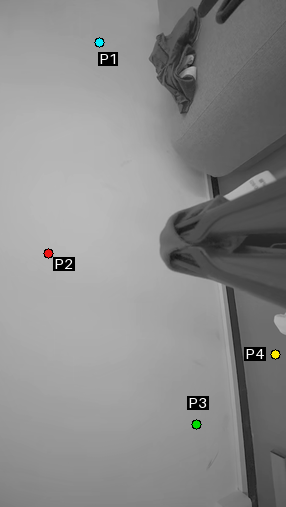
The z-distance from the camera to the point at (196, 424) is 563 millimetres.
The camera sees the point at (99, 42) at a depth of 786 millimetres.
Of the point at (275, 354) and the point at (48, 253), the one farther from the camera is the point at (275, 354).
